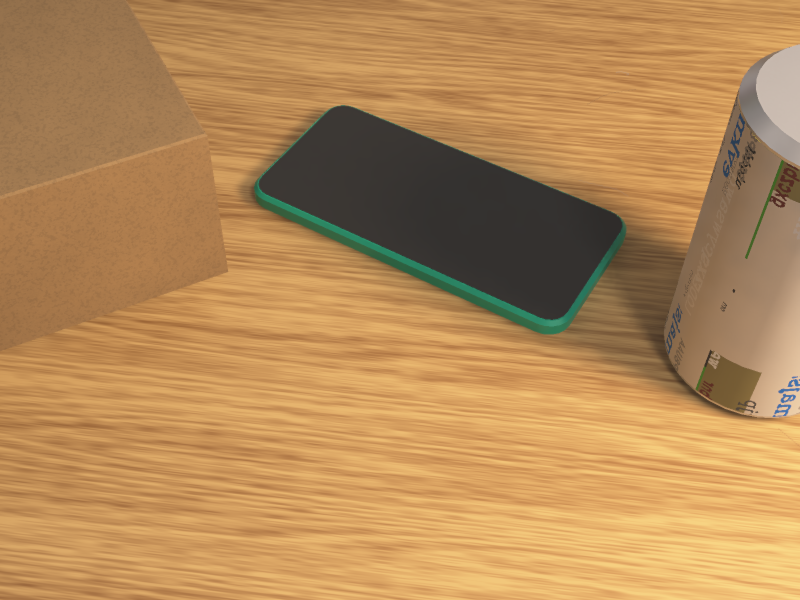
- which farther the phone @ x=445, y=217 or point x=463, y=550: the phone @ x=445, y=217
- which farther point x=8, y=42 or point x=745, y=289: point x=8, y=42
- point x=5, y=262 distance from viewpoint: 38cm
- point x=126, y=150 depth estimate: 38cm
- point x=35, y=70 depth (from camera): 41cm
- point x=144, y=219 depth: 40cm
